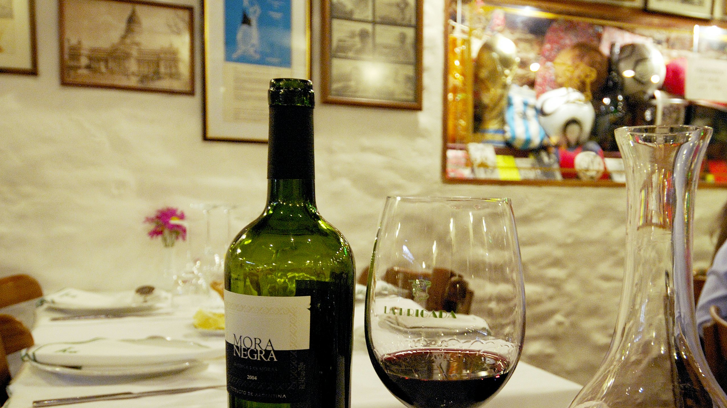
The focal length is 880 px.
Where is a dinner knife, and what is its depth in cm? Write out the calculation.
Pixel: (113, 396)
Edges: (31, 405), (225, 385)
Span in pixels = sqrt((225 - 31)^2 + (405 - 385)^2) = 195 px
Physical span: about 20.2 cm
Depth = focal length * physical span / span in pixels = 880 * 20.2 / 195 = 91.2 cm
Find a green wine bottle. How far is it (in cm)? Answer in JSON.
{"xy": [288, 352], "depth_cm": 50.8}
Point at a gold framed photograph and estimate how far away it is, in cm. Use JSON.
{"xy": [251, 31], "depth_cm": 196.5}
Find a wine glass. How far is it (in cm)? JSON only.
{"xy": [444, 368], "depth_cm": 49.9}
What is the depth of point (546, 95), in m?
2.37
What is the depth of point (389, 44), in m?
2.12
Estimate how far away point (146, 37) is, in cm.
188.4
